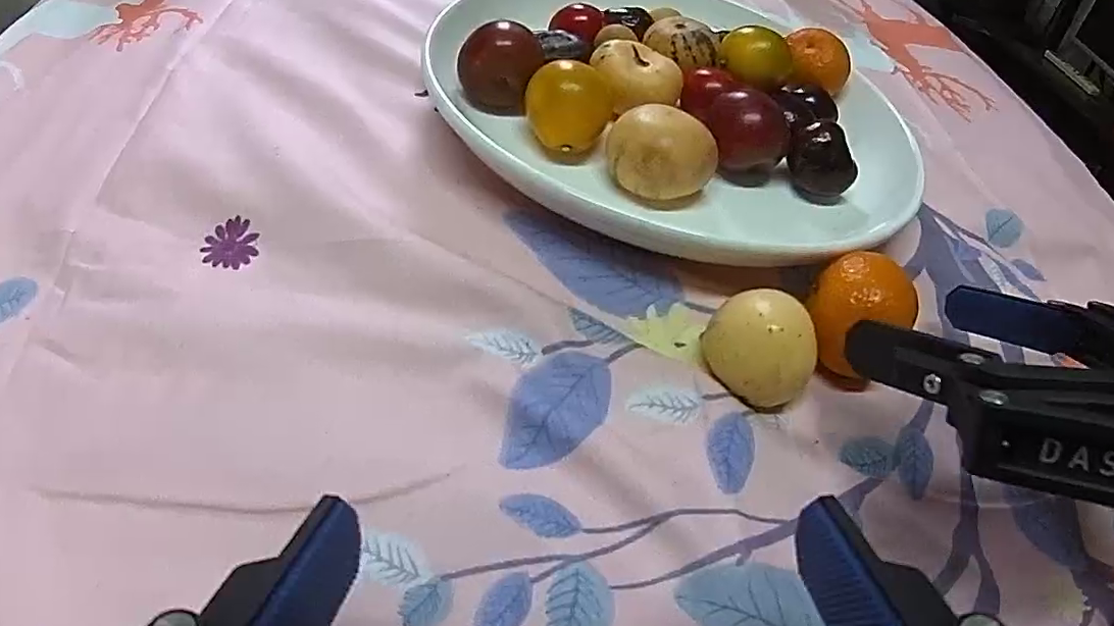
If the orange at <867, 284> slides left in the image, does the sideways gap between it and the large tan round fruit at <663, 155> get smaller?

Yes.

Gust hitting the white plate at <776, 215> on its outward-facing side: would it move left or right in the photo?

Left.

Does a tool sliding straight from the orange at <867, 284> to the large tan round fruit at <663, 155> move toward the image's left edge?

Yes.

